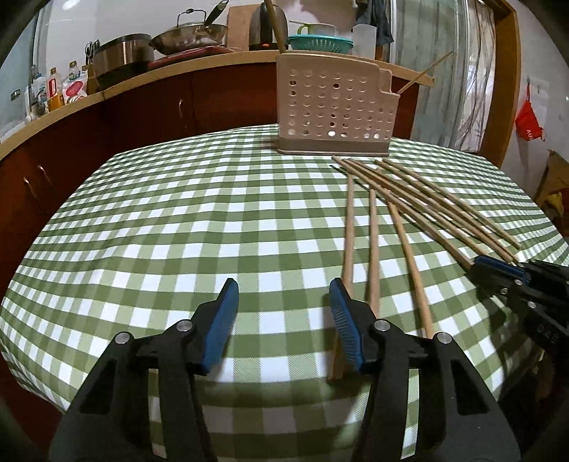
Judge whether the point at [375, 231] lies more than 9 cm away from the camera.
yep
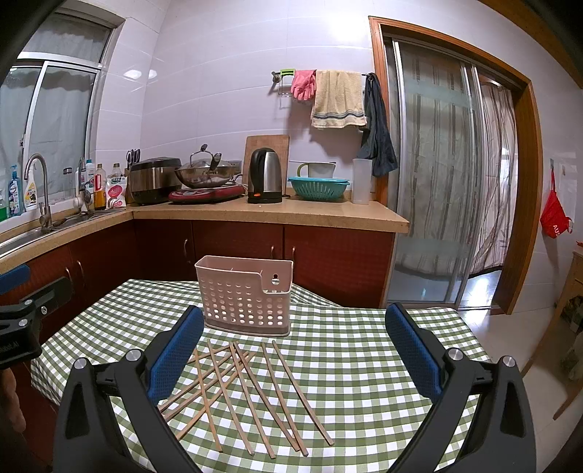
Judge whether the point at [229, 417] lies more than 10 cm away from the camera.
yep
